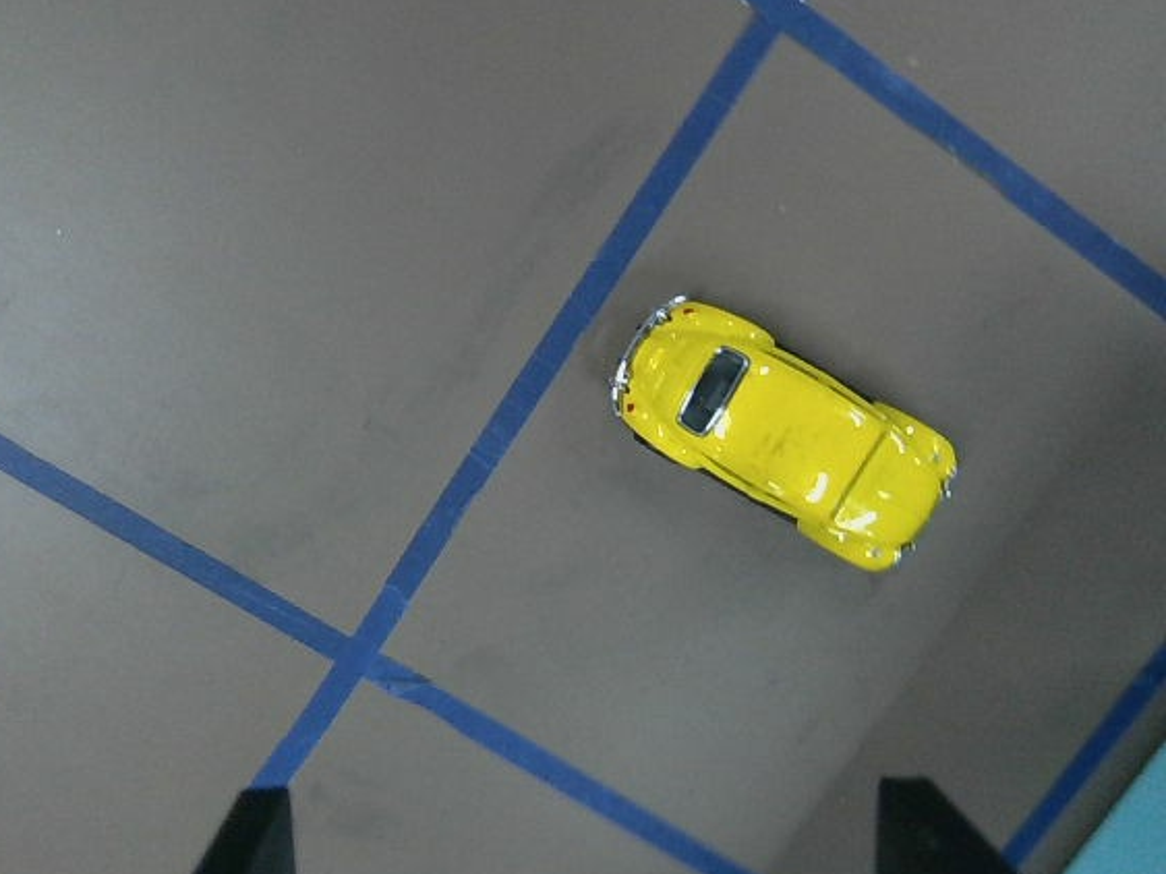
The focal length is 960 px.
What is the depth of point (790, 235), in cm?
30.1
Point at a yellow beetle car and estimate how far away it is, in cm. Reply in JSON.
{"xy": [707, 390], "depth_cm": 28.2}
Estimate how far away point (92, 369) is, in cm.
29.6
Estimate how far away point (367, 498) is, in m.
0.308
